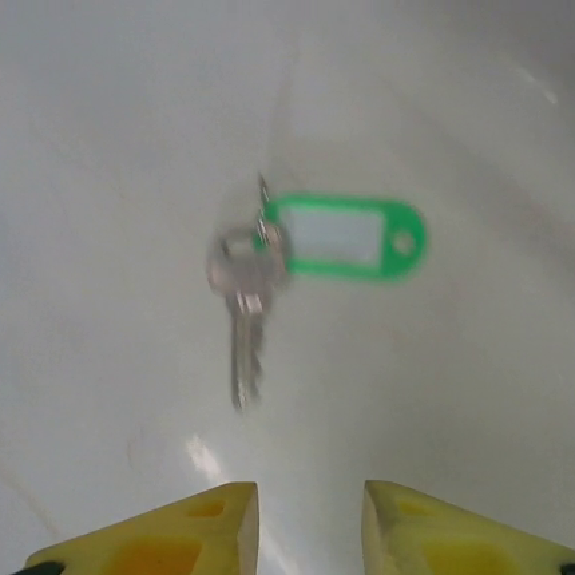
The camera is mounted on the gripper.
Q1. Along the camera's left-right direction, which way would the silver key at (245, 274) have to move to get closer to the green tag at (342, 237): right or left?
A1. right

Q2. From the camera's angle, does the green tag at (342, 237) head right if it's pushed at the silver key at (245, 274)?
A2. no

